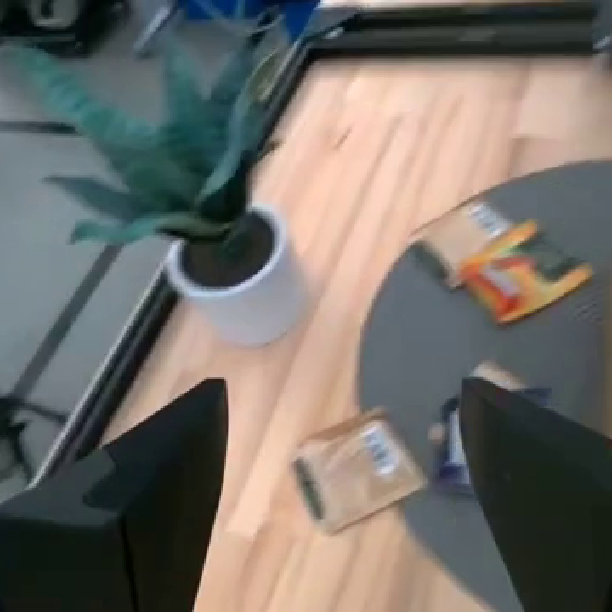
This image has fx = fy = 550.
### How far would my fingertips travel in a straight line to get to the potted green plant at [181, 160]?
279 mm

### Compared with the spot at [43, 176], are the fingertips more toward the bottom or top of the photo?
bottom

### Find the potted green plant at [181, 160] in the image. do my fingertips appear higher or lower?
lower

